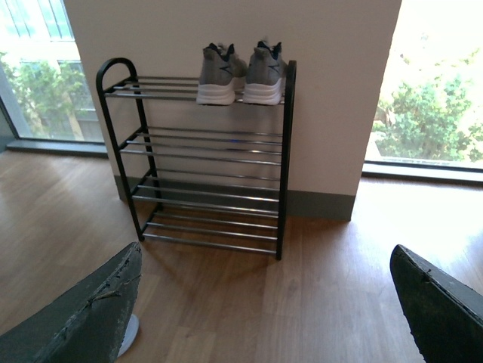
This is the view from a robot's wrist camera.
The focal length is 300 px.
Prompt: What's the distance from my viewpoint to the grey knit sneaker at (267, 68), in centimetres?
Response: Depth: 62.0cm.

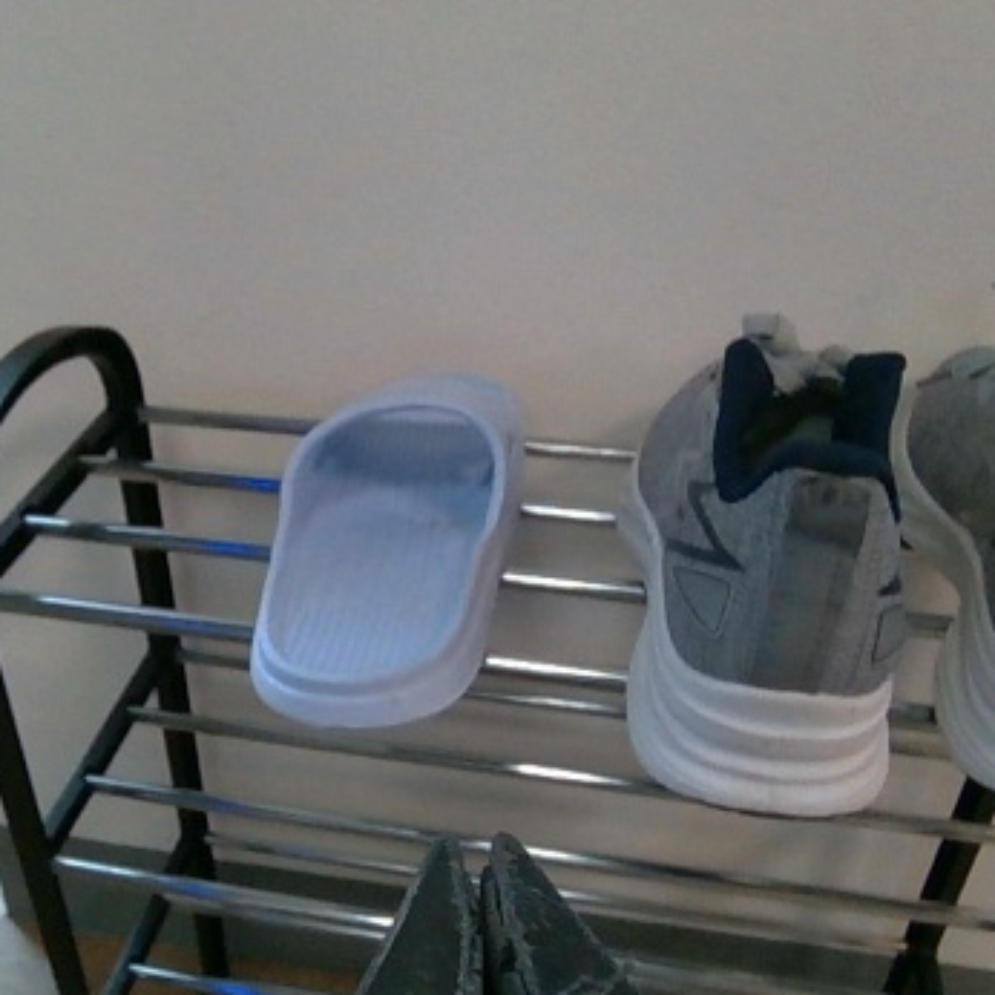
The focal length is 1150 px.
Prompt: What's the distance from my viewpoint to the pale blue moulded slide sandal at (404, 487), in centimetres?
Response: Depth: 49.7cm.

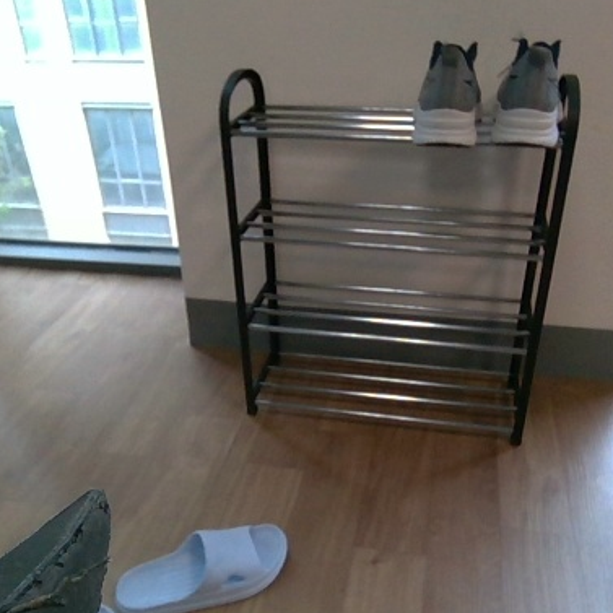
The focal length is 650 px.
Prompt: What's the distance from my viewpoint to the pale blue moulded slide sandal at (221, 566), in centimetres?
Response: Depth: 82.8cm.

